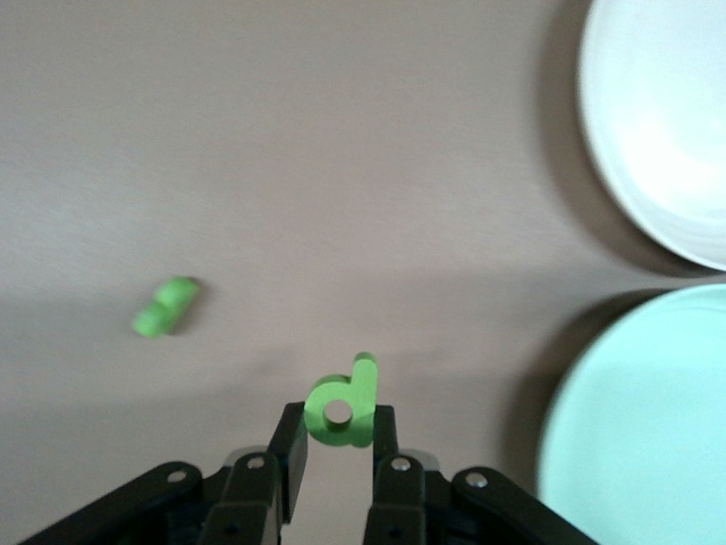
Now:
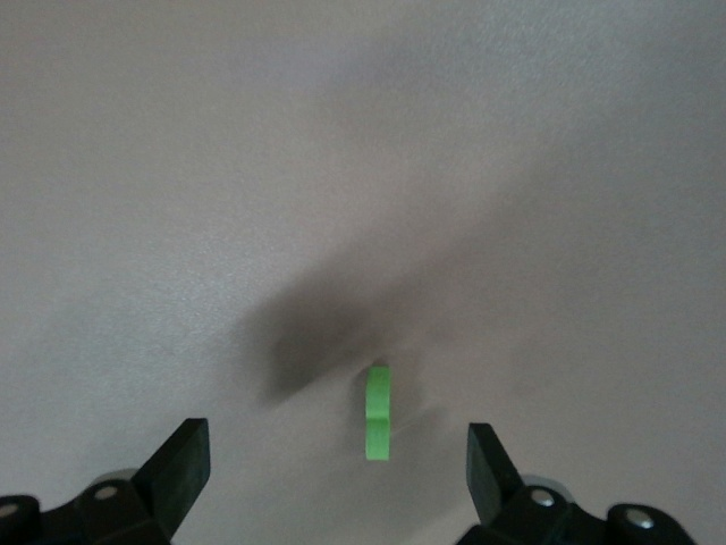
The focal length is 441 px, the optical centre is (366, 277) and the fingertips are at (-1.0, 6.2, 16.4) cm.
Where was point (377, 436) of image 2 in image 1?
[149, 314]
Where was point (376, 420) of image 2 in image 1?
[156, 303]
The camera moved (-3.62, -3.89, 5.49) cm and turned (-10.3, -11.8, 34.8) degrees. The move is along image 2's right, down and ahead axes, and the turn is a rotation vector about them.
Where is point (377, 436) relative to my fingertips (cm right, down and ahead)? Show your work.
In image 1: (149, 314)
Lens distortion: small
Corrected for the turn = (149, 314) rotated by (10.3, 11.8, -34.8) degrees = (282, 321)
Parallax in y = 321 − 436 = -115 px
Pixels from centre = 321 − 277 = 44 px
Depth = (focal length × move down − pixels from centre × move ahead) / parallax = (441 × (-3.89) − 44 × 5.49) / (-115) = (-1715.49 − 241.56) / (-115) = -1957.05 / (-115) = 17.0 cm
Right of the camera = (x − centre x) × depth / focal length = (377 − 366) × 17.0 / 441 = 0.4 cm
Down from the camera = (y − centre y) × depth / focal length = (436 − 277) × 17.0 / 441 = 6.1 cm
Offset = (right, down, depth) − fingertips = (0.4, 6.1, 17.0) − (-1.0, 6.2, 16.4) = (1.4, -0.1, 0.6) cm
Between the fingers? maybe
